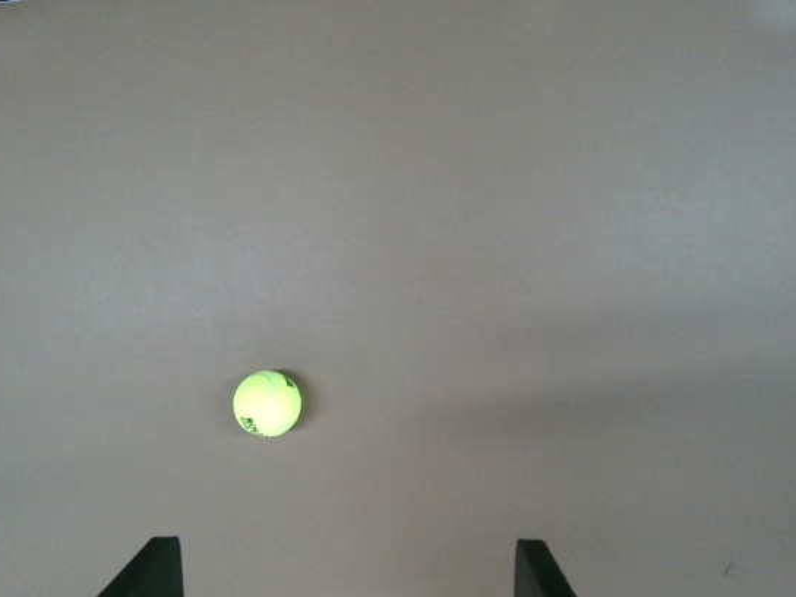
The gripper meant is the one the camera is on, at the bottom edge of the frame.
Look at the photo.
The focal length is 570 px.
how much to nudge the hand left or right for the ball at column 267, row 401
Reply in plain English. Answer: About 108 mm to the left, I think.
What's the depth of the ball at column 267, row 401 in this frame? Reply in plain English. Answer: About 575 mm.
